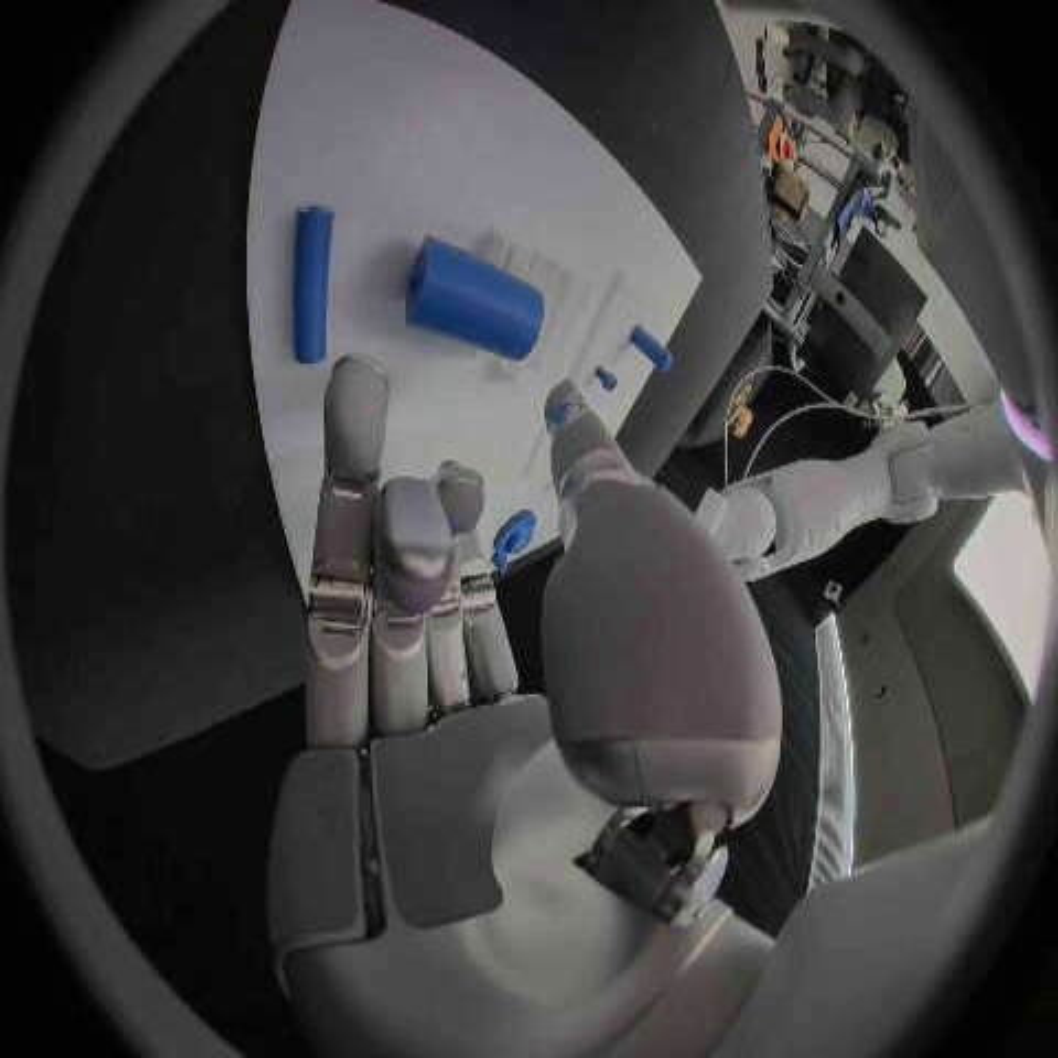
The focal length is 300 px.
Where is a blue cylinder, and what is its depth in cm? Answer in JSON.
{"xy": [461, 296], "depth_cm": 10.1}
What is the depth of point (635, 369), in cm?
29.5
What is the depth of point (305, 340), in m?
0.09
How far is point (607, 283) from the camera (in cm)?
18.6
